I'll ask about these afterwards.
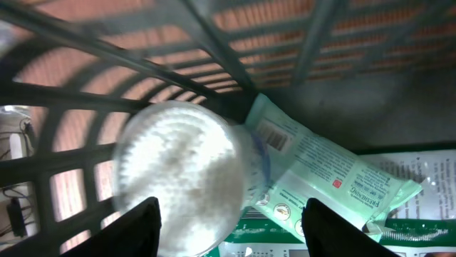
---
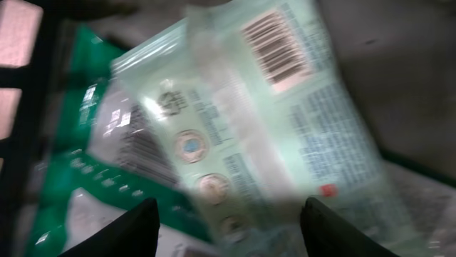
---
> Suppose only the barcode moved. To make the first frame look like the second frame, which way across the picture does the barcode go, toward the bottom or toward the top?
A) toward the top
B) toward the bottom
A) toward the top
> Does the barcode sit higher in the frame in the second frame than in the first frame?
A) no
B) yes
B) yes
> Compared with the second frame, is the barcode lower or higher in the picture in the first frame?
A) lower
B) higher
A) lower
